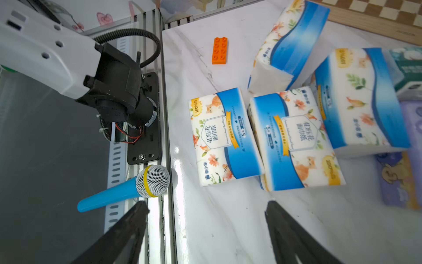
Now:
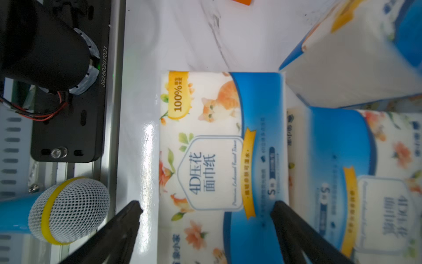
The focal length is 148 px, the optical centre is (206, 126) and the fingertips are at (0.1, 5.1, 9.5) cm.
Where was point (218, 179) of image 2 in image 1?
[218, 134]
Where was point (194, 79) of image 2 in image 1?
[201, 99]
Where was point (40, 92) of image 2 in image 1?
[131, 129]
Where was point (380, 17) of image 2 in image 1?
[263, 58]
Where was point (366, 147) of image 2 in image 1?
[281, 105]
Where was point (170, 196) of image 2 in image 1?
[199, 146]
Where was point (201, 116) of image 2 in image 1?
[206, 112]
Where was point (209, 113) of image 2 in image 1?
[209, 109]
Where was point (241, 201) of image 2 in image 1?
[230, 141]
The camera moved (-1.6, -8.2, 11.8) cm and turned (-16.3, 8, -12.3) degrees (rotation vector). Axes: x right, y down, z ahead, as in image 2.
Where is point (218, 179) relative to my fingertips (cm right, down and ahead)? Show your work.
In image 1: (218, 134)
Lens distortion: small
Corrected for the turn = (218, 134) rotated by (16.3, -8, 12.3) degrees = (200, 92)
Parallax in y = 92 - 179 = -87 px
Pixels from centre = 92 - 126 = -34 px
Depth = (focal length * move down - pixels from centre * move ahead) / parallax = (148 * (-8.2) - (-34) * 11.8) / (-87) = (-1213.6 - (-401.2)) / (-87) = -812.4 / (-87) = 9.3 cm
Right of the camera ~ 0.8 cm
Down from the camera ~ 3.1 cm
From the fingertips = (right, down, depth) - fingertips = (0.8, 3.1, 9.3) - (0.1, 5.1, 9.5) = (0.7, -2.0, -0.2) cm
Between the fingers? no
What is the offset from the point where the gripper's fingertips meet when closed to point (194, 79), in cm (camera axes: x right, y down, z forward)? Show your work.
In image 1: (201, 99)
Lens distortion: small
Corrected for the turn = (201, 99) rotated by (16.3, -8, 12.3) degrees = (190, 48)
Parallax in y = 48 - 79 = -31 px
Pixels from centre = 48 - 126 = -78 px
Depth = (focal length * move down - pixels from centre * move ahead) / parallax = (148 * (-8.2) - (-78) * 11.8) / (-31) = (-1213.6 - (-920.4)) / (-31) = -293.2 / (-31) = 9.5 cm
Right of the camera ~ -0.8 cm
Down from the camera ~ -2.8 cm
From the fingertips = (right, down, depth) - fingertips = (-0.8, -2.8, 9.5) - (0.1, 5.1, 9.5) = (-0.9, -7.9, 0.0) cm
Between the fingers? no
